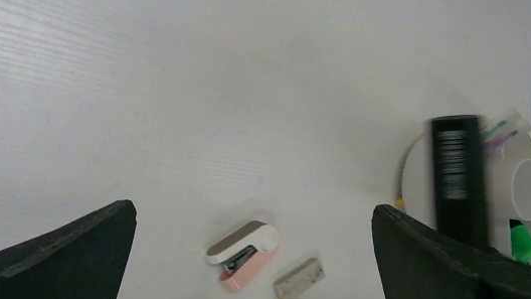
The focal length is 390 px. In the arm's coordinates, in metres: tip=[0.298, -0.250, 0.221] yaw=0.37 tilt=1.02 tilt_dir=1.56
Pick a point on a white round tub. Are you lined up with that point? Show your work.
White round tub: at (404, 182)
Spot straight below the gripper: (133, 193)
Error right in the picture: about 0.293 m
Error up in the picture: about 0.008 m
Picture right, in the arm's axes = (cos(yaw), sin(yaw)) = (cos(0.37), sin(0.37)) = (0.932, 0.362)
Picture up, in the arm's axes = (-sin(yaw), cos(yaw)) = (-0.362, 0.932)
Move = error right * picture right + error up * picture up = 0.293 * (0.932, 0.362) + 0.008 * (-0.362, 0.932) = (0.270, 0.114) m
Goal = tip + move = (0.298, -0.250) + (0.270, 0.114) = (0.568, -0.136) m
Length of the move = sqrt(0.270^2 + 0.114^2) = 0.293 m
Lined up (within 0.02 m)? 0.293 >= 0.02, so no
